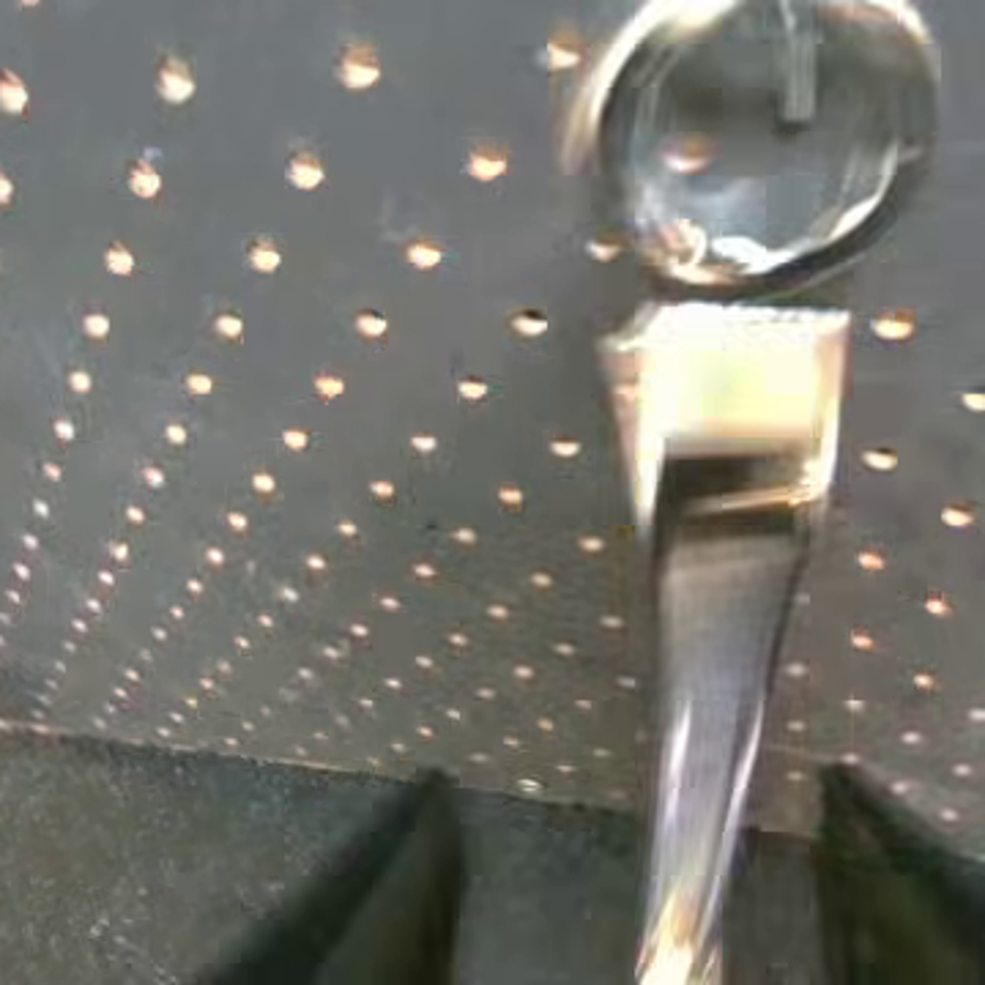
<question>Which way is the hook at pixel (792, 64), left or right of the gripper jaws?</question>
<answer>Right.</answer>
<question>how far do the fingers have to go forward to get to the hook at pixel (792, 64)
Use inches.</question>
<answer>1.6 inches.</answer>
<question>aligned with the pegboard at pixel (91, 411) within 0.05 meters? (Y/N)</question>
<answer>N.</answer>
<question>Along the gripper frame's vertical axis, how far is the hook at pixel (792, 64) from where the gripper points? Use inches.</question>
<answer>Up 2.9 inches.</answer>
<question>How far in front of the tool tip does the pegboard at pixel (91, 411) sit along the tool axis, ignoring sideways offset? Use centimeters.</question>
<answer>8.8 centimeters.</answer>
